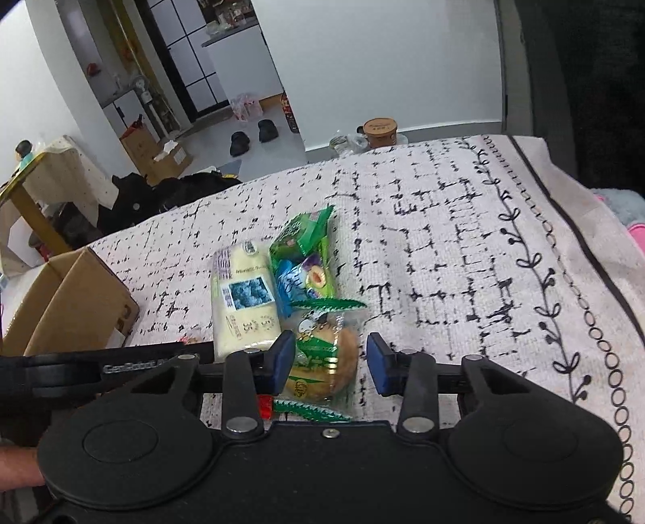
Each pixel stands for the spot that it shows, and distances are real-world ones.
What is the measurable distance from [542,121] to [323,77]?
1.025 m

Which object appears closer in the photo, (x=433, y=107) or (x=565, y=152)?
(x=565, y=152)

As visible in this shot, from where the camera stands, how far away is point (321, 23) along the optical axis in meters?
0.855

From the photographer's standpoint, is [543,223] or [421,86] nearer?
[543,223]

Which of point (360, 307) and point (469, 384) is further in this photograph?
point (360, 307)

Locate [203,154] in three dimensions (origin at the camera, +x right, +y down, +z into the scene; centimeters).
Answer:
(-90.6, -79.4, 190.2)

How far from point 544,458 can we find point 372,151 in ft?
1.107

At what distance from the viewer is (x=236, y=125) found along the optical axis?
2.098m

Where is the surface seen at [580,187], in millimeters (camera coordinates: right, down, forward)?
(184, -58, 160)

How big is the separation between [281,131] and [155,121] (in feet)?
5.569

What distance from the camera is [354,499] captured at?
1.49 inches

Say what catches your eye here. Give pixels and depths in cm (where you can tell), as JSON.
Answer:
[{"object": "blue packet", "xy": [298, 282], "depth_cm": 20.8}, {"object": "cardboard box", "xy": [77, 306], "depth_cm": 20.8}, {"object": "long pale yellow pack", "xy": [246, 298], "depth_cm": 19.2}, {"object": "green packet", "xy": [302, 236], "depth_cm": 22.1}, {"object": "clear green-printed wrapper", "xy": [327, 357]}]

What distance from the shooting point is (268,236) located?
11.35 inches

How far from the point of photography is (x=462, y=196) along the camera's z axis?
0.234 meters

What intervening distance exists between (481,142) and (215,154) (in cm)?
188.8

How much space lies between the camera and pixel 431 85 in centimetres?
101.9

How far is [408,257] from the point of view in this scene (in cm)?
21.9

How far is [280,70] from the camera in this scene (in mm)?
1009
